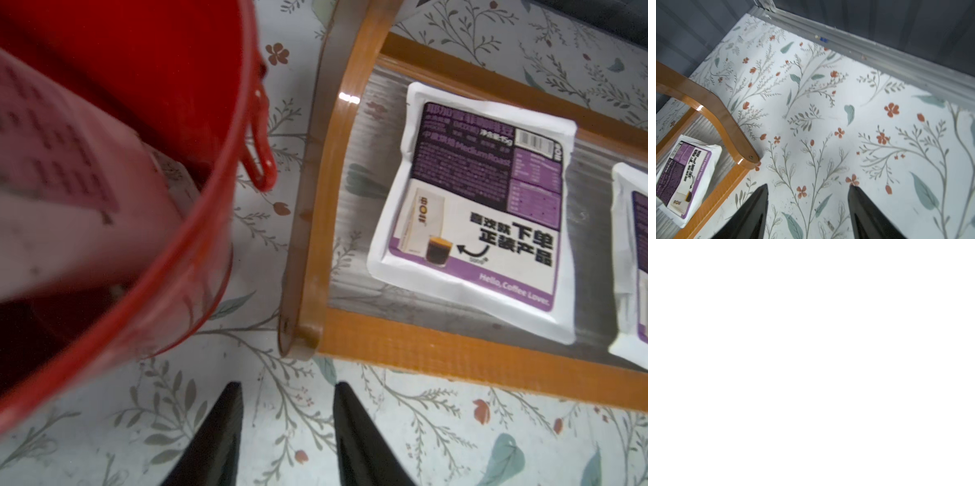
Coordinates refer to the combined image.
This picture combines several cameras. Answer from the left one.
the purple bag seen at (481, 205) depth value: 14.2 centimeters
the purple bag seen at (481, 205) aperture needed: 9.1 centimeters
